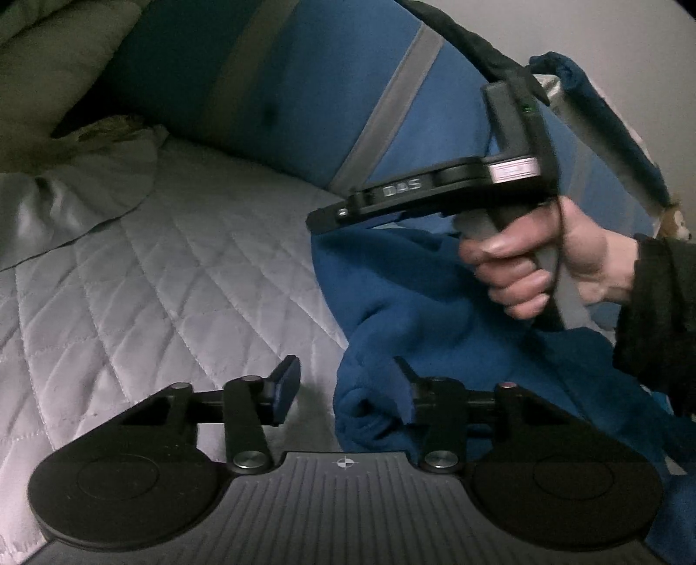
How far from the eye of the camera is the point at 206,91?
299mm

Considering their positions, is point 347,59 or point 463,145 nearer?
point 347,59

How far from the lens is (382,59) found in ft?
1.101

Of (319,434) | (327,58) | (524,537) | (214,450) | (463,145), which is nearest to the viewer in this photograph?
(524,537)

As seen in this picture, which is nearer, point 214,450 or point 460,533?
point 460,533

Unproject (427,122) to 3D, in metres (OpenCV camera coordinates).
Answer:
(0.109, -0.224, 0.382)

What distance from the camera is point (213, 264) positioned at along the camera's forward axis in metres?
0.210

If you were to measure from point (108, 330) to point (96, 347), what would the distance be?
0.013 meters

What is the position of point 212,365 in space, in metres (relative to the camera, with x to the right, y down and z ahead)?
(-0.067, 0.038, 0.148)

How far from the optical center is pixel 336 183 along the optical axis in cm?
40.9

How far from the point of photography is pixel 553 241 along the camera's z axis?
0.548 ft

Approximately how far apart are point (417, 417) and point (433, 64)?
46.0 cm

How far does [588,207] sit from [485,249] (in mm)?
517

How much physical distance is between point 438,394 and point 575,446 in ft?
0.147

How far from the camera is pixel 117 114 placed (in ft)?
0.862

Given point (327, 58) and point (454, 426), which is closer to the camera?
point (454, 426)

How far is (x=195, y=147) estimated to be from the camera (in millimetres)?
343

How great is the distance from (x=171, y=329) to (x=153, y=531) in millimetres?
134

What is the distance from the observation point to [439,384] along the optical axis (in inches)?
3.81

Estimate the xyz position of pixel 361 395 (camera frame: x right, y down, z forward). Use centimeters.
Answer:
(0.7, 4.7, 13.7)

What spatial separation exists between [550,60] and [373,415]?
0.837m

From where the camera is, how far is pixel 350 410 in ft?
0.456

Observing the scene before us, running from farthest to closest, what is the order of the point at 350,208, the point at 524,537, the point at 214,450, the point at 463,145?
the point at 463,145 → the point at 350,208 → the point at 214,450 → the point at 524,537
